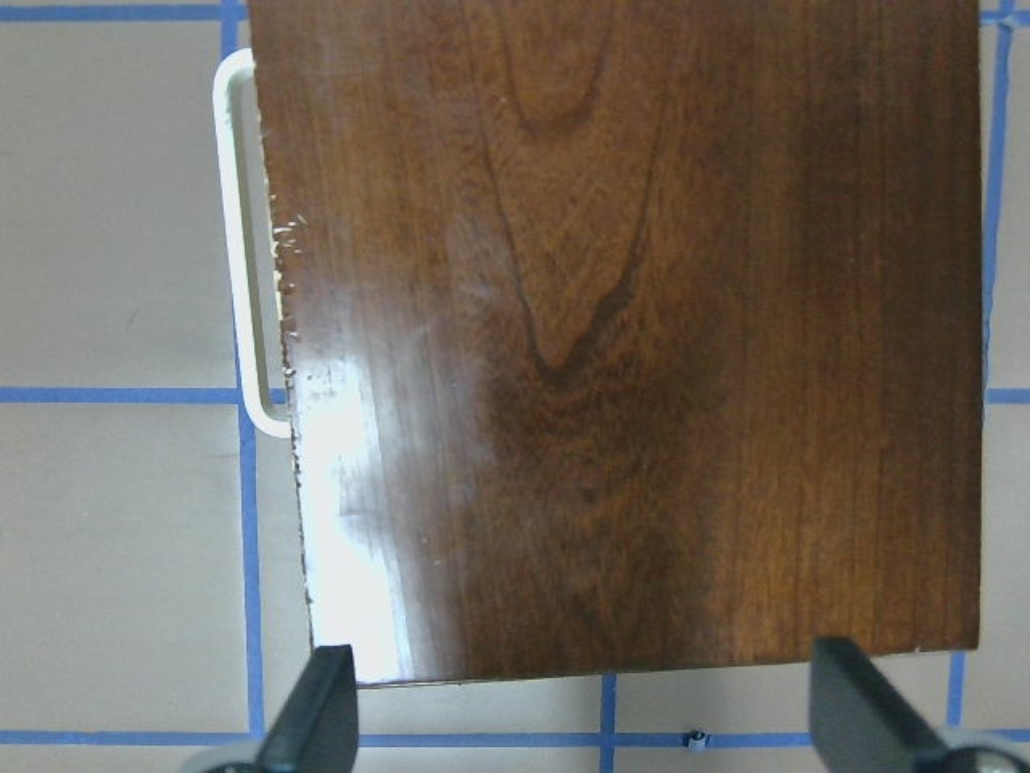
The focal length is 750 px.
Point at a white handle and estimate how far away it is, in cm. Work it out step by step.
Location: (234, 73)
Edge pixels: (229, 57), (268, 433)
Apparent size = √((268 - 229)² + (433 - 57)²) = 378 px
Real size ≈ 16.0 cm
Distance = focal length × real size / apparent size = 750 × 16.0 / 378 = 31.7 cm
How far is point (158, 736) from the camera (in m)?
0.512
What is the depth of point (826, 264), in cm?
27.0
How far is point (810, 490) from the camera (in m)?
0.279
